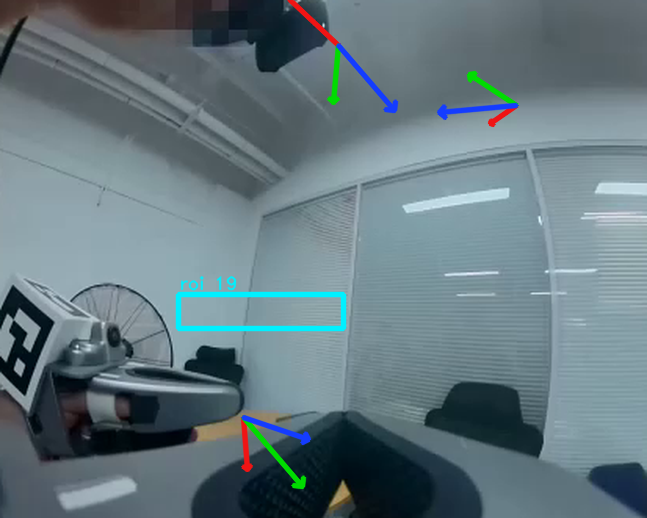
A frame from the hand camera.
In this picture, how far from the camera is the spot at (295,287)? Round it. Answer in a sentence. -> I'd say 1.7 m.
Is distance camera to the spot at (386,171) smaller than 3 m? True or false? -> true
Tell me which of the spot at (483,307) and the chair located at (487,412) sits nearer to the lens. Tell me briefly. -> The chair located at (487,412), it seems.
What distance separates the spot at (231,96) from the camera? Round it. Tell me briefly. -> Estimated at 2.2 m.
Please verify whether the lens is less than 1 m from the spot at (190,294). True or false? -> false
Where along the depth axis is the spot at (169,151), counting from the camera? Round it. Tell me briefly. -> About 1.9 m from the camera.
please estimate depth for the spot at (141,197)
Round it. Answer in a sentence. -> It's about 1.7 m away.
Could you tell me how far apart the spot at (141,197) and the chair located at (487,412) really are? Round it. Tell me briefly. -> Around 2.6 m, point to point.
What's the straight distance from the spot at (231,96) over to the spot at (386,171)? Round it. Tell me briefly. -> Just about 1.9 m.
